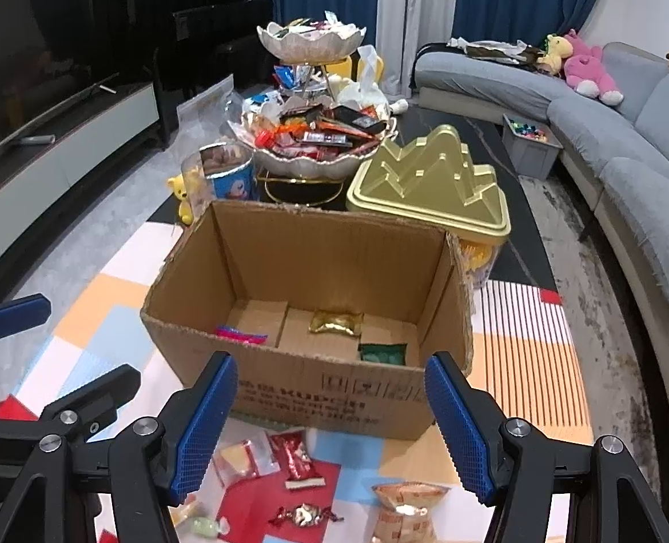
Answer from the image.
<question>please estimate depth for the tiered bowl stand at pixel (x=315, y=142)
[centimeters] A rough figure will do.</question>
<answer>51 cm</answer>
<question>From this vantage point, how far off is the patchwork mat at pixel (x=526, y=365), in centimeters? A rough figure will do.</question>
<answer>37 cm</answer>
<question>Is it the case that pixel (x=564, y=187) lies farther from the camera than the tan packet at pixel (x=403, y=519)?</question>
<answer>yes</answer>
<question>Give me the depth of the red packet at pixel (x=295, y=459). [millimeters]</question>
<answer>282 mm</answer>
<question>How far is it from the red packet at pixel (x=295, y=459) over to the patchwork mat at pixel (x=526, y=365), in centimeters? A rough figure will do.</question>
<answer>29 cm</answer>
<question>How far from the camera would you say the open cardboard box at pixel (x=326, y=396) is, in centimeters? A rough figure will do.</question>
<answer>25 cm</answer>
